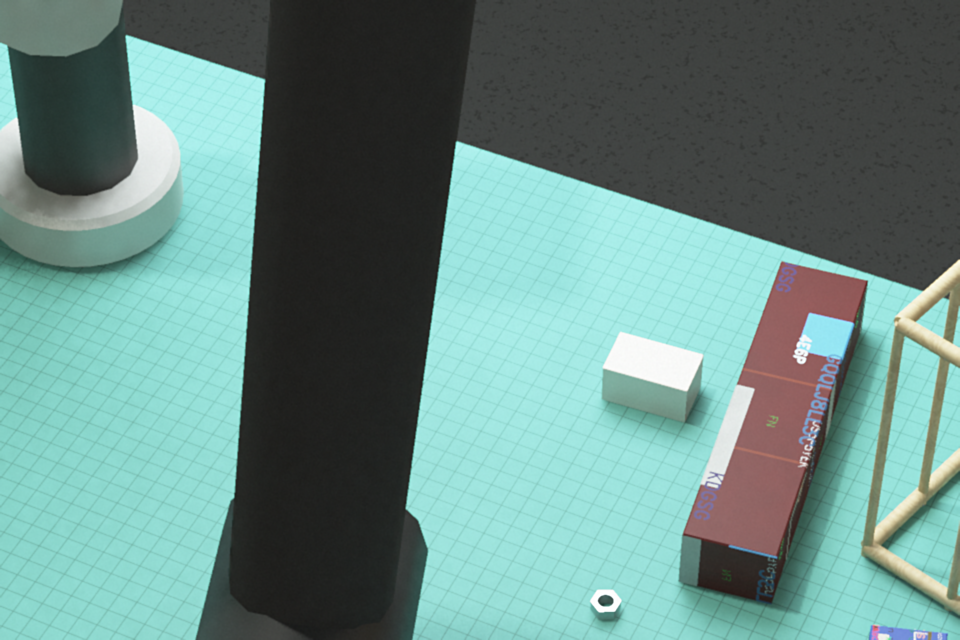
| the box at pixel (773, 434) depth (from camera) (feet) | 4.8 |
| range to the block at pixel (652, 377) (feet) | 5.0 |
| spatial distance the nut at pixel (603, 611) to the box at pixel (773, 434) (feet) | 0.4 |
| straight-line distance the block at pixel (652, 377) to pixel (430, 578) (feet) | 0.5 |
